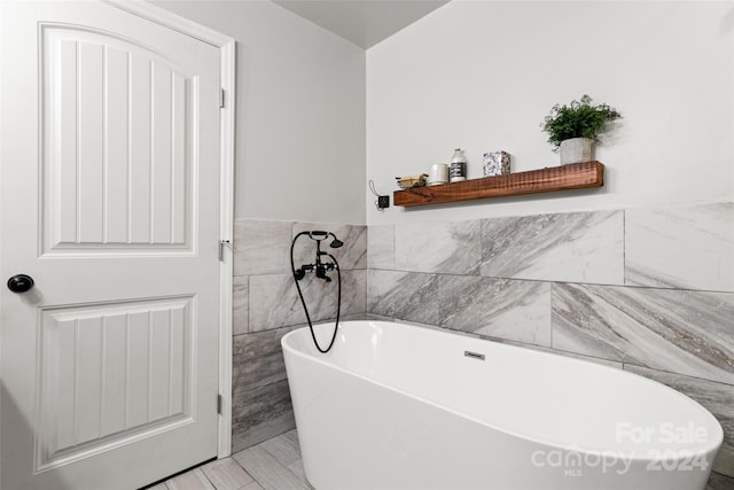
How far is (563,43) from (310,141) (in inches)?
58.5

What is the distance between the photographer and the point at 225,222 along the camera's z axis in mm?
1931

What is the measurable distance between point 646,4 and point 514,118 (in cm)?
66

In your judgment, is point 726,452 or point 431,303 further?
point 431,303

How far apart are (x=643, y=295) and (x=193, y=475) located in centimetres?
224

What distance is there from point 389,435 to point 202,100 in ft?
5.88

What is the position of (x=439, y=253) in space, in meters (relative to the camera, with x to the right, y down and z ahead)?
(0.45, 0.05, 2.22)

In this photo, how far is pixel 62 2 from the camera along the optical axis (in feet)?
4.83

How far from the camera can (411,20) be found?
2.38 meters

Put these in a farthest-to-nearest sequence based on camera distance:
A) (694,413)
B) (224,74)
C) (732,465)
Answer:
(224,74)
(732,465)
(694,413)

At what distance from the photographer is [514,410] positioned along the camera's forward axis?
1625mm

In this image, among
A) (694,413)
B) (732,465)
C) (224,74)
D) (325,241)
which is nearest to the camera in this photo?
(694,413)

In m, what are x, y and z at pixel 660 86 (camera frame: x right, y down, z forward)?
(1.21, -0.65, 1.48)

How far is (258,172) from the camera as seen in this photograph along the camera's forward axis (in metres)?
2.09

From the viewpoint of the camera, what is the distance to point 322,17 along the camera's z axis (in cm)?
232

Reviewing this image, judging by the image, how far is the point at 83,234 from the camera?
1.53 m

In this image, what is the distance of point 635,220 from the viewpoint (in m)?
1.51

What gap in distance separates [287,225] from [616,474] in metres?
1.84

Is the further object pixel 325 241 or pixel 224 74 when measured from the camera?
pixel 325 241

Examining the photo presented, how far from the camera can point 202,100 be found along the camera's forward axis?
186 centimetres

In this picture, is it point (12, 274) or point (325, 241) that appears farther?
point (325, 241)

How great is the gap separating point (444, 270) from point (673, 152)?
46.8 inches

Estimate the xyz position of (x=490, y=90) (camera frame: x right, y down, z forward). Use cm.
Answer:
(69, -87, 202)
